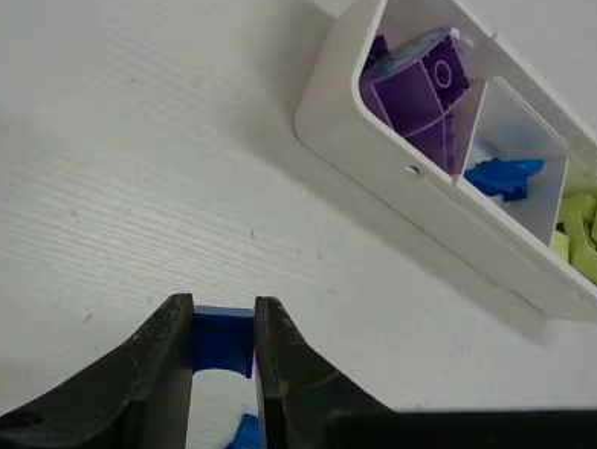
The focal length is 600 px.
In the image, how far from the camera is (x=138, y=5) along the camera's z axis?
0.28 meters

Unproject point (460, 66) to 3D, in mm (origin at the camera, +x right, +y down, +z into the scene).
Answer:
(80, -78, 305)

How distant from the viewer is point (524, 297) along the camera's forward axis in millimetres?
413

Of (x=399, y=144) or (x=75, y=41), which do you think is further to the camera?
(x=399, y=144)

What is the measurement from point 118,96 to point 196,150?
4.4cm

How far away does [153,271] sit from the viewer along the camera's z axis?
0.871 ft

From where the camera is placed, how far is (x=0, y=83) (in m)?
0.24

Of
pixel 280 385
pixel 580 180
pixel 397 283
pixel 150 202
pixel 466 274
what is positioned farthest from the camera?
pixel 580 180

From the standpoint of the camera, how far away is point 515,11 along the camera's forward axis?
0.46m

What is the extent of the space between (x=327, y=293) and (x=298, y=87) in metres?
0.11

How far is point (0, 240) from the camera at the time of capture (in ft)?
0.75

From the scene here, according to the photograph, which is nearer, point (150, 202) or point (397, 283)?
point (150, 202)

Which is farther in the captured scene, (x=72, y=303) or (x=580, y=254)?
(x=580, y=254)

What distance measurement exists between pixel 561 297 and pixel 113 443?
37.3 cm

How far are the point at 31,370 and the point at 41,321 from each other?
0.02 metres

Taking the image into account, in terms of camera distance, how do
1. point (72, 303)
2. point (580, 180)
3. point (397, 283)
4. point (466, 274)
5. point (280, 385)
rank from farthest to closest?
point (580, 180) → point (466, 274) → point (397, 283) → point (72, 303) → point (280, 385)

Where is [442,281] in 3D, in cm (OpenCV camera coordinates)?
(8.9, 3.6, 37.7)

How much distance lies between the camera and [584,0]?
523mm

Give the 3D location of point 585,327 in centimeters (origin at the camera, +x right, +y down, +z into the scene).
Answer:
(21.8, 7.9, 46.5)

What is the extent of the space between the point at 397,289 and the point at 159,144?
16.4 cm

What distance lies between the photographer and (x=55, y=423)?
0.07 meters

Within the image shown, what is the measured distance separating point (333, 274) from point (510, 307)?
15.5 centimetres

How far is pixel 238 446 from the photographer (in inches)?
10.80
